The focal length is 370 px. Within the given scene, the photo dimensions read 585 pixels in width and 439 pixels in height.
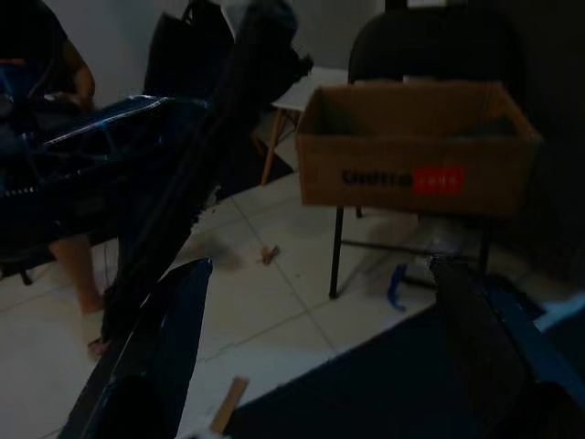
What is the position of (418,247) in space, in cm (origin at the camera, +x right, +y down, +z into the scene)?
(37.9, 10.0, 111.5)

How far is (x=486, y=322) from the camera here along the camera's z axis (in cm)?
7.6

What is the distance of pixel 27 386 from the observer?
945 millimetres

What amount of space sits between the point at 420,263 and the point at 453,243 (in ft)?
0.409

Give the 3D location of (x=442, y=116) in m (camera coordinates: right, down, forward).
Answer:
(0.348, -0.226, 0.854)

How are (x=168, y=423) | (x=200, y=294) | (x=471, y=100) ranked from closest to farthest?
(x=168, y=423)
(x=200, y=294)
(x=471, y=100)

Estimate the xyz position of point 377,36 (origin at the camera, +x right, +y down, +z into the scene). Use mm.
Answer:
(211, -440, 912)

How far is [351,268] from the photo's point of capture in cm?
109.6

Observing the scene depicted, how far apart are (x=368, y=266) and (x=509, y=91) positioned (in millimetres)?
576

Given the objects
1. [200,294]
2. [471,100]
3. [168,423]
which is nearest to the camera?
[168,423]

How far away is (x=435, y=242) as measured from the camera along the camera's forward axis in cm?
111.7

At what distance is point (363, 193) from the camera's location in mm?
739

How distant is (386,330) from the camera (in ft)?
2.991

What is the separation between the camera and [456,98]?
833 mm

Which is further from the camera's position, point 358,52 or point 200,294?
point 358,52

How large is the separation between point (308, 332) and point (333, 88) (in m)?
0.609

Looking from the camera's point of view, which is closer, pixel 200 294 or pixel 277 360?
pixel 200 294

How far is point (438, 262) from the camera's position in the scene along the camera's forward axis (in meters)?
0.108

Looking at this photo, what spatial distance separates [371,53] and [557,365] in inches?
38.20

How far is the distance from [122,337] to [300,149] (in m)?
0.672

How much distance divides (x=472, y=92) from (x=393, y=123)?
0.179m

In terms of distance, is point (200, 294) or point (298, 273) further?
point (298, 273)

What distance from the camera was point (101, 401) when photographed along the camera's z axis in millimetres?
60
